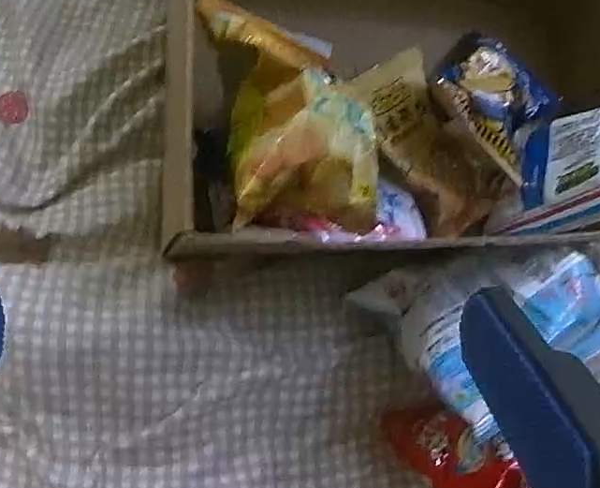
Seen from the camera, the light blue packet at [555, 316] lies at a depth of 8.8 in.
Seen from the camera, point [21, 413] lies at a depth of 8.7 in.
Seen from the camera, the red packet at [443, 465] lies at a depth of 9.5 in.
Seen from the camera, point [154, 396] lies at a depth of 9.3 in.
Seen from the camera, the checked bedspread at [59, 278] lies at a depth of 9.5 in.
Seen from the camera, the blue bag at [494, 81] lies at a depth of 12.2 in.
